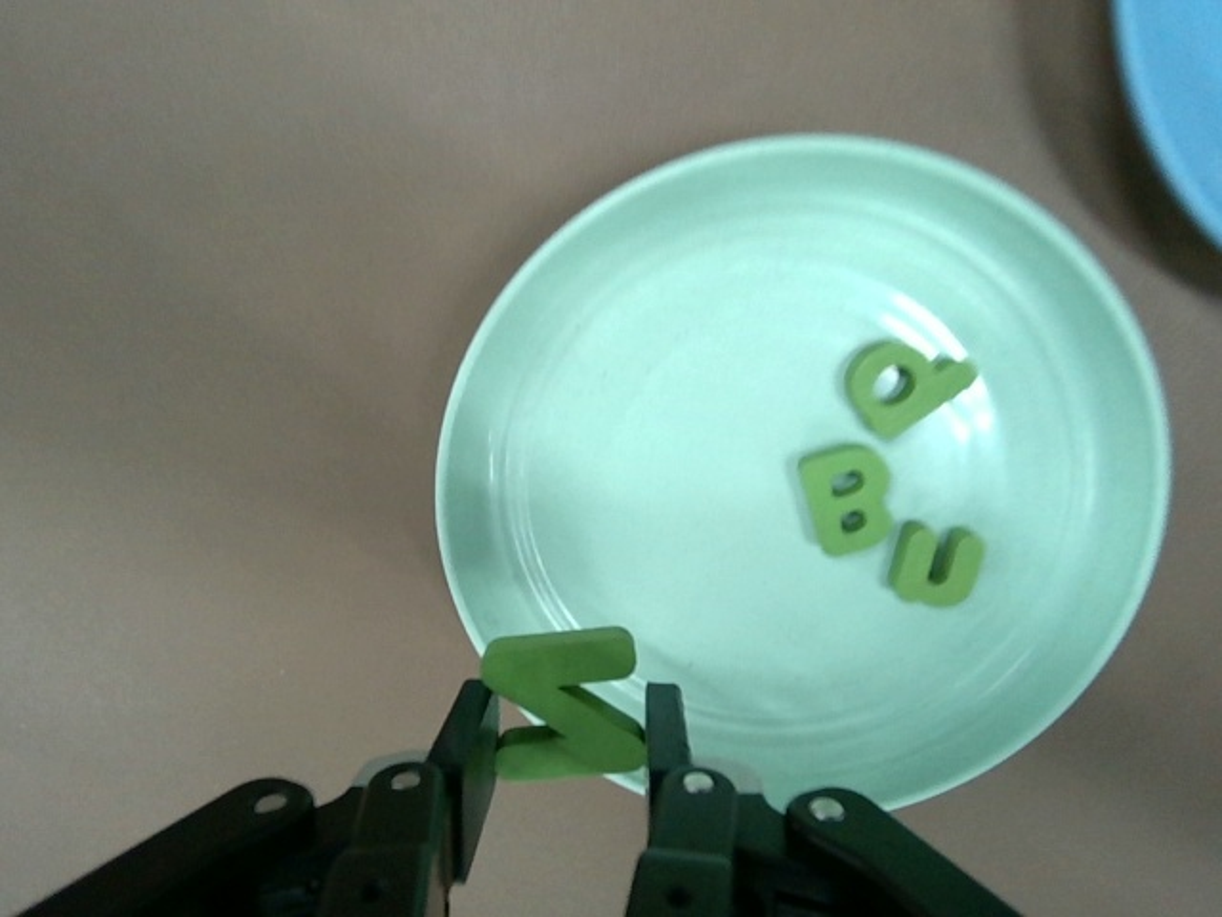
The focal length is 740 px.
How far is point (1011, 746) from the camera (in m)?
0.219
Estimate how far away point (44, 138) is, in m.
0.217
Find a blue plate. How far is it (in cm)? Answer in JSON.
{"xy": [1169, 39], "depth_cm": 17.6}
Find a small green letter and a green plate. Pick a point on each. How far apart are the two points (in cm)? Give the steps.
Small green letter: at (927, 383), depth: about 20.5 cm
Green plate: at (652, 377), depth: about 21.6 cm
Offset in the image plane: about 7.6 cm
Depth offset = 21.6 - 20.5 = 1.1 cm
Total distance = sqrt(offset in the image plane^2 + depth offset^2) = sqrt(7.6^2 + 1.1^2) = 7.7 cm
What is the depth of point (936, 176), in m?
0.178
